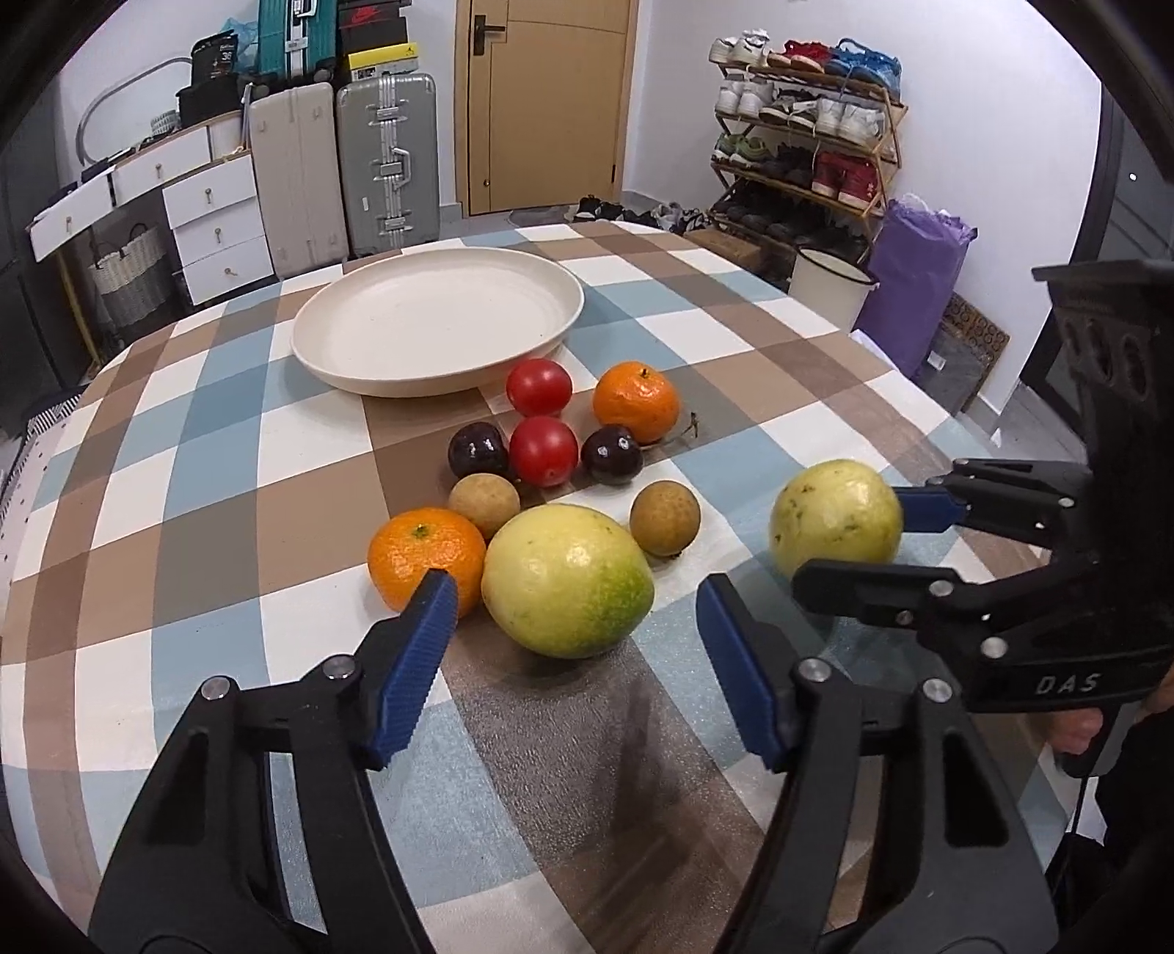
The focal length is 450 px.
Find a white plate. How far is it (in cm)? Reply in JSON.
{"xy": [438, 319], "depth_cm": 29.9}
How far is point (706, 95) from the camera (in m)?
1.477
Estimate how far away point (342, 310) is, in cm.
29.4
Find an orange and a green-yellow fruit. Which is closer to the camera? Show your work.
Orange: pixel (633, 395), depth ≈ 20.2 cm
Green-yellow fruit: pixel (837, 511), depth ≈ 12.5 cm
Comparison: 12.5 < 20.2
Closer to the camera: green-yellow fruit
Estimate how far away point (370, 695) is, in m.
0.069
